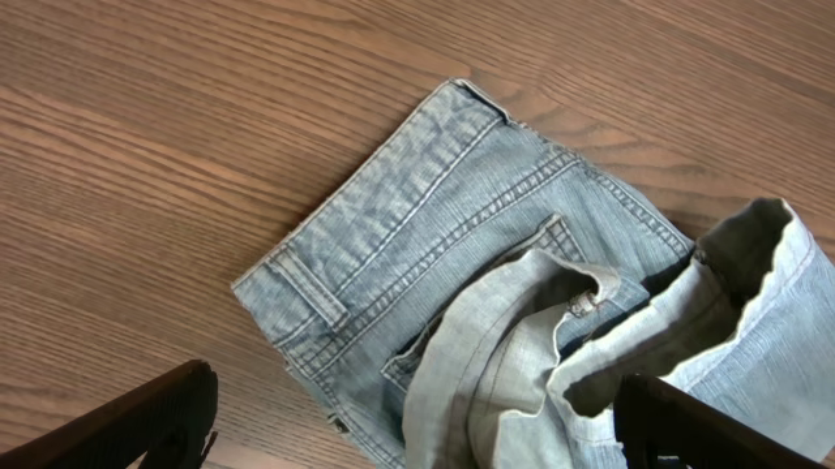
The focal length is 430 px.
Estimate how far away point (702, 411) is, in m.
0.072
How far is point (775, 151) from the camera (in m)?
0.315
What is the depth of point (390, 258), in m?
0.224
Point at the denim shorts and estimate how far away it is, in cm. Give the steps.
Pixel: (471, 194)
Edges: (323, 407), (581, 158)
Apparent size = √((581 − 323)² + (407 − 158)²) = 359 px
Actual size ≈ 19.6 cm
Depth = focal length × actual size ÷ apparent size = 430 × 19.6 ÷ 359 = 23.5 cm
